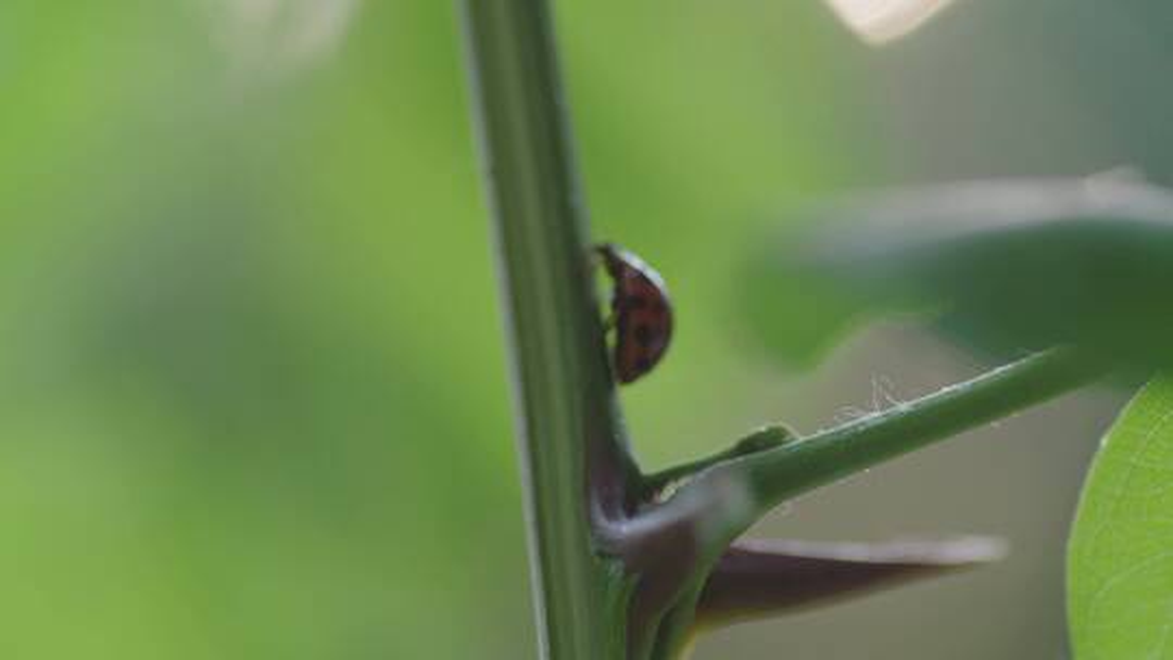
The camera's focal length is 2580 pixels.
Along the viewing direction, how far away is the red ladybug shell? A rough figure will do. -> From the lens, the red ladybug shell is about 13 centimeters away.
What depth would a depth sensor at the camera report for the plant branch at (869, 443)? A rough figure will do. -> Relative to the camera, the plant branch at (869, 443) sits at a depth of 11 centimeters.
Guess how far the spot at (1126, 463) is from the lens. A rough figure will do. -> The distance from the camera to the spot at (1126, 463) is 12 centimeters.
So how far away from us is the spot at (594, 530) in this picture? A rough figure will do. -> Seen from the camera, the spot at (594, 530) lies at a depth of 11 centimeters.
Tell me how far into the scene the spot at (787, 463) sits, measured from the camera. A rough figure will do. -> The distance between the lens and the spot at (787, 463) is 11 centimeters.
